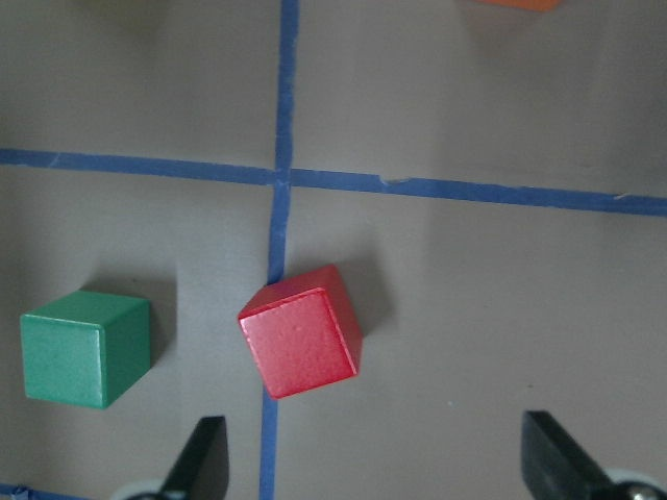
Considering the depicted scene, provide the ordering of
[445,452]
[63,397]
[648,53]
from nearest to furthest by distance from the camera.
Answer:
[648,53]
[63,397]
[445,452]

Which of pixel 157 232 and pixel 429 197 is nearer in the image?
pixel 429 197

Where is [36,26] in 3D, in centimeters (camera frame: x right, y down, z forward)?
(-16.8, -12.6, 27.1)

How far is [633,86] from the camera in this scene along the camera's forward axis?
0.241m

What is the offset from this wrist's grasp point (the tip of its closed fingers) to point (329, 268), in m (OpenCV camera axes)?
(-0.015, -0.048, 0.109)

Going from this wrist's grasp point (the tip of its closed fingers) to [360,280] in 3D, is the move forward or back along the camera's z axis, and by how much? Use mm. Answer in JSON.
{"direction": "forward", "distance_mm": 120}

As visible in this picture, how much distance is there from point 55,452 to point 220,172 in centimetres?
23.1

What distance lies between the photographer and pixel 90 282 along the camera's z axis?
0.301 meters

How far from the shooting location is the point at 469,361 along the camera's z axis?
28.2 cm

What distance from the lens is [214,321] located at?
0.972ft

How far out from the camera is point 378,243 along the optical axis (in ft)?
0.898

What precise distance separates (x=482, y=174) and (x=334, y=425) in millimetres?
174

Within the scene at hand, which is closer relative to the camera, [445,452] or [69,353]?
[69,353]

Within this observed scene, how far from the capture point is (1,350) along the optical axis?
32.0cm

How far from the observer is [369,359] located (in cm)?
28.9

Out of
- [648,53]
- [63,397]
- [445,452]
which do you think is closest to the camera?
[648,53]

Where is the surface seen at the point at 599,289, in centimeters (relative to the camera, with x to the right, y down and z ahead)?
(14.4, 2.1, 26.4)

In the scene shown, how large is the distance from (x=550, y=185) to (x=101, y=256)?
0.263m

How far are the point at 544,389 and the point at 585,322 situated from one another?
0.045m

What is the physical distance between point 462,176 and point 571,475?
0.174 m

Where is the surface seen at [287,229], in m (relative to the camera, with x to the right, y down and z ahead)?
(-0.028, -0.012, 0.279)

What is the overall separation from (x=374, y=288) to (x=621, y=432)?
6.54 inches

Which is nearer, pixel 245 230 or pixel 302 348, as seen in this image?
pixel 302 348

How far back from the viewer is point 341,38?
0.253m

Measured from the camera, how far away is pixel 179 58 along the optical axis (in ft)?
0.870

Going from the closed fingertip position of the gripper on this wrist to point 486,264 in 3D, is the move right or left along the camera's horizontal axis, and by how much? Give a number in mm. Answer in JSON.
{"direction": "right", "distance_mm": 72}

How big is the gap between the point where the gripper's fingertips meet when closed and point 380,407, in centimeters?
14.1
